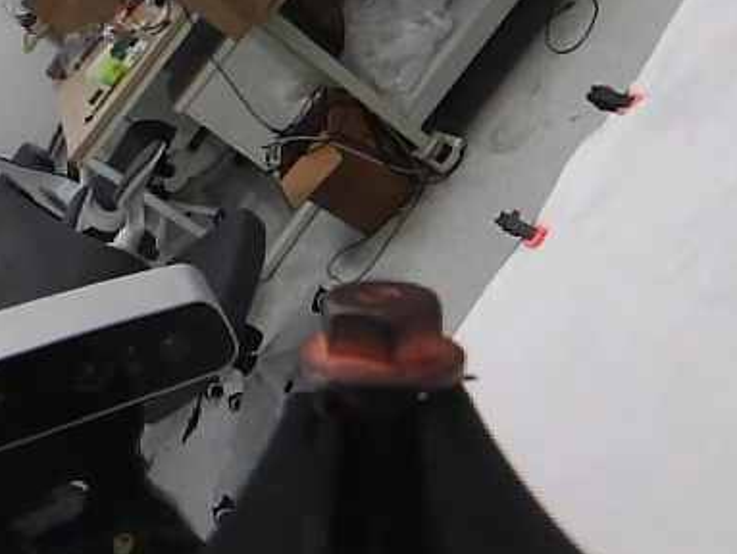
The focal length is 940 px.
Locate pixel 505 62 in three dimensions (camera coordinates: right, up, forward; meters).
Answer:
(0.399, 0.623, 2.708)

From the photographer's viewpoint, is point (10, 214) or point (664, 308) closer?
point (664, 308)

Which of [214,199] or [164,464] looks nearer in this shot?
[164,464]

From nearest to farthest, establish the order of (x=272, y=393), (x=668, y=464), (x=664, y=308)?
(x=668, y=464)
(x=664, y=308)
(x=272, y=393)

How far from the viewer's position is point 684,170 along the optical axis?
2.117 feet

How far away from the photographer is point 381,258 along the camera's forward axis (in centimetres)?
265.2

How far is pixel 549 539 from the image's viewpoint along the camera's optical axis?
86 millimetres

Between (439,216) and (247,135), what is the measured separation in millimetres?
721

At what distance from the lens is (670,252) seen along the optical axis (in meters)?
0.616

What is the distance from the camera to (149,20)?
2.983 m

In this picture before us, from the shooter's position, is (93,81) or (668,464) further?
(93,81)

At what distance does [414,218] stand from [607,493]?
2090 millimetres

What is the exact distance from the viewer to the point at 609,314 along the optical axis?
0.632 metres

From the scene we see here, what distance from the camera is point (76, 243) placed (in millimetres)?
2411

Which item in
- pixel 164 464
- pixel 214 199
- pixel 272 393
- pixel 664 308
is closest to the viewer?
pixel 664 308

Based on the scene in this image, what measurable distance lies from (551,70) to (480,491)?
8.187 feet

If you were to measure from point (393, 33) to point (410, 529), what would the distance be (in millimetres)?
2678

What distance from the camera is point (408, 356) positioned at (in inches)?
4.22

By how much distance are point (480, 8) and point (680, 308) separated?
215.2 cm

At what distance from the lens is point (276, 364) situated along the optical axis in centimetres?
267.4

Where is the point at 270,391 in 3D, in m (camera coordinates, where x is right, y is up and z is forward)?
(-0.262, -0.302, 2.582)

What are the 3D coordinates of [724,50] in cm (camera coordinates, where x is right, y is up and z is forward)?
(25.9, 16.4, 67.7)

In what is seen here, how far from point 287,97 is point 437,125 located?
1.541 ft
